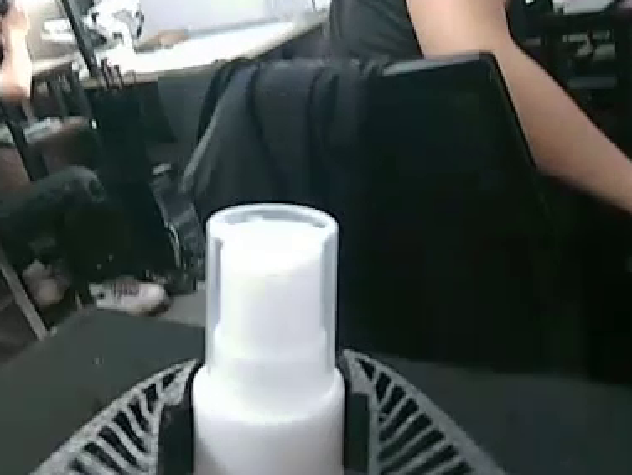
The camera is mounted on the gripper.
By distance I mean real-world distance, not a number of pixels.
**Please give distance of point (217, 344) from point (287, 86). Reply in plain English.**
It comes to 598 millimeters.

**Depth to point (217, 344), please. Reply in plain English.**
120 millimeters, roughly.

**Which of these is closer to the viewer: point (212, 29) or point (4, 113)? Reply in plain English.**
That would be point (4, 113).

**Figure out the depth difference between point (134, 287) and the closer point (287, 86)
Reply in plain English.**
Something like 1529 millimeters.

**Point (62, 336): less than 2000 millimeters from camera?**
Yes

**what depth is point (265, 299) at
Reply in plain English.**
It's roughly 113 millimeters from the lens.

